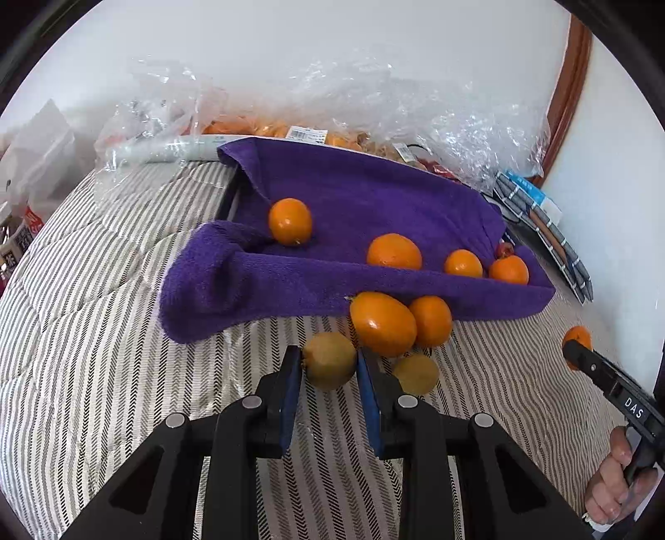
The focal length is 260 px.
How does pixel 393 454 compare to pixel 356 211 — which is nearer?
pixel 393 454

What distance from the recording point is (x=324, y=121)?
0.339 metres

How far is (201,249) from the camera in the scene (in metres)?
0.115

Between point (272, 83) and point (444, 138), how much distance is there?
0.303 metres

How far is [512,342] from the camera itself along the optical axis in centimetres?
18.2

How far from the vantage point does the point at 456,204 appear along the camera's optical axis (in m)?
0.317

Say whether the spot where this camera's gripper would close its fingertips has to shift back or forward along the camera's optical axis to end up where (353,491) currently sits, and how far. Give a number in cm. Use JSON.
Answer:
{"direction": "back", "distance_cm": 4.1}

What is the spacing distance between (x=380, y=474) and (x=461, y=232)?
0.265 m

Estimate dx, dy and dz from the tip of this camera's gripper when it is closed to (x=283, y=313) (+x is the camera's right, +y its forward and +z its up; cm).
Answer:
(-2.6, 1.7, 2.0)

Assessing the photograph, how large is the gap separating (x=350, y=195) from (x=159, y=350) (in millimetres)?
230

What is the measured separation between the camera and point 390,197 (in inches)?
11.09

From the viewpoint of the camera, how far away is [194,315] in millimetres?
117

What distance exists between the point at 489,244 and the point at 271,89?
0.394m

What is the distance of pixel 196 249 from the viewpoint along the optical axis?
0.115m

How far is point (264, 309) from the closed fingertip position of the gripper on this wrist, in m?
0.044

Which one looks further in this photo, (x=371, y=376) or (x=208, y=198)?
(x=208, y=198)

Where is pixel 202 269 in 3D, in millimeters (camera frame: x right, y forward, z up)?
(-60, 111, 9)

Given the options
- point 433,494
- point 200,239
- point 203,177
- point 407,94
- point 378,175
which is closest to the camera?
point 433,494

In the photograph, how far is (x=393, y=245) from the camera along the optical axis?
16.8cm

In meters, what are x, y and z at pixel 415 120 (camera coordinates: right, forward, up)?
(0.148, 0.349, 0.287)

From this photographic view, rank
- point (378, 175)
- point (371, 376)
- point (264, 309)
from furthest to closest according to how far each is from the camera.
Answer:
point (378, 175), point (264, 309), point (371, 376)

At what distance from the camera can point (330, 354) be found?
0.109 m

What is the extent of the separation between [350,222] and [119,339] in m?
0.202

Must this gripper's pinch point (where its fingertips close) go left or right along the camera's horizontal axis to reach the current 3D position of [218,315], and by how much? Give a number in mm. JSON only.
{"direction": "left", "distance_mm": 59}

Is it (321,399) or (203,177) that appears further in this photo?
(203,177)

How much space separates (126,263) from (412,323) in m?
0.198

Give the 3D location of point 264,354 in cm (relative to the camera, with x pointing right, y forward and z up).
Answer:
(-3.4, 13.2, -3.6)
